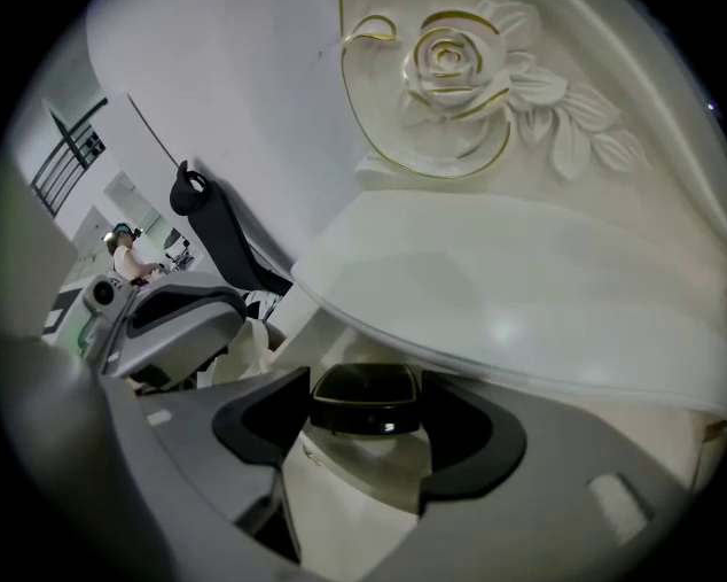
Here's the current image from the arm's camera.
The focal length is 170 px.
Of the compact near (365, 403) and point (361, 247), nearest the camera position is the compact near (365, 403).
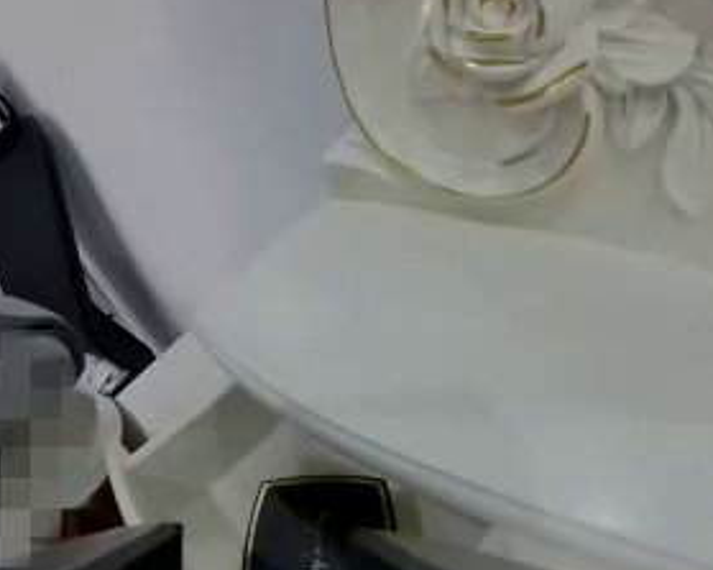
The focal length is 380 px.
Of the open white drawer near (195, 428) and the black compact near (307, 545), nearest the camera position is the black compact.
